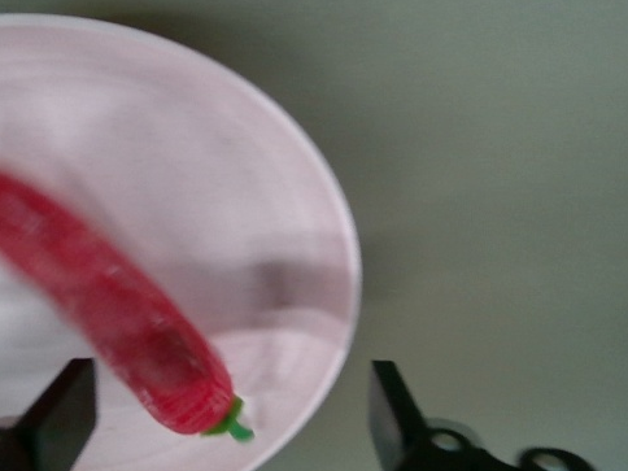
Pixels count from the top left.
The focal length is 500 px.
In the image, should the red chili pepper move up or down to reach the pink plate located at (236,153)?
up
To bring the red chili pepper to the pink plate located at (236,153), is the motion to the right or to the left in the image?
right
